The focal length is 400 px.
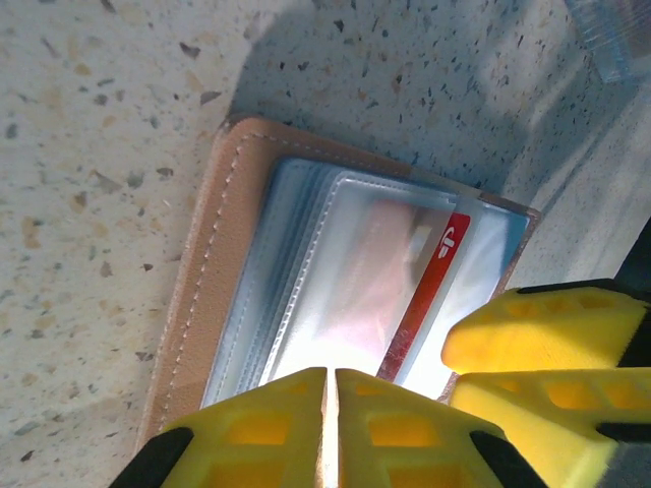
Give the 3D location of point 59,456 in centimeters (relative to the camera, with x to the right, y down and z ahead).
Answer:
(-5.3, 4.3, 7.8)

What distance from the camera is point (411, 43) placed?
0.092 m

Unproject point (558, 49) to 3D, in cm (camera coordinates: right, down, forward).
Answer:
(8.4, -7.0, 14.2)

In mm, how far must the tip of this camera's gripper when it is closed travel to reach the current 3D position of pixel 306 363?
16

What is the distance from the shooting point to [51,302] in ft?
0.210

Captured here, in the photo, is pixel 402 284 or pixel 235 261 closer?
pixel 235 261

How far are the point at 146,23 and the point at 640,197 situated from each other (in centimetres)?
50.0

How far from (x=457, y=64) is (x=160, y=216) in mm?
86

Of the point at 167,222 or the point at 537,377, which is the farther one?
the point at 537,377

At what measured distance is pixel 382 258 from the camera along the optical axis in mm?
109

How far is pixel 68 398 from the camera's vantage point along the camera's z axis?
0.242 ft

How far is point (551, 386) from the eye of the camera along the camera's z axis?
10.3cm

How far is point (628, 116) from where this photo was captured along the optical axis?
0.240 m

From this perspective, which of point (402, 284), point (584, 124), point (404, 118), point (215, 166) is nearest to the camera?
point (215, 166)

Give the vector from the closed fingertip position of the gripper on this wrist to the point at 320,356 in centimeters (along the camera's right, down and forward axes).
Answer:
(-0.3, -0.3, 1.7)

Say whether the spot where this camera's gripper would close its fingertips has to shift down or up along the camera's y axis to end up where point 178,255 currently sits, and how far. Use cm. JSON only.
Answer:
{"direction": "up", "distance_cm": 3.2}

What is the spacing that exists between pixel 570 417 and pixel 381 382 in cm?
5.0

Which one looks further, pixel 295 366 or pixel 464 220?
pixel 464 220

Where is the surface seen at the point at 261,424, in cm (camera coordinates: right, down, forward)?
(-1.1, 3.2, 7.0)

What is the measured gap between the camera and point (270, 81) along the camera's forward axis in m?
0.072

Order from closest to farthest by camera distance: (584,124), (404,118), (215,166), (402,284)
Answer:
(215,166) → (404,118) → (402,284) → (584,124)

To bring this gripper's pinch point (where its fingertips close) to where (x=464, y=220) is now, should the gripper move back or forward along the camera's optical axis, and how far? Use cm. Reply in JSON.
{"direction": "forward", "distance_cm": 3.6}

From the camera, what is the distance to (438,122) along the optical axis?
113 mm

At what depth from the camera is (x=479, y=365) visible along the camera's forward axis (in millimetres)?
137

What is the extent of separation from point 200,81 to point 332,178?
0.030m

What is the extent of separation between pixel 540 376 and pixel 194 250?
0.313 ft
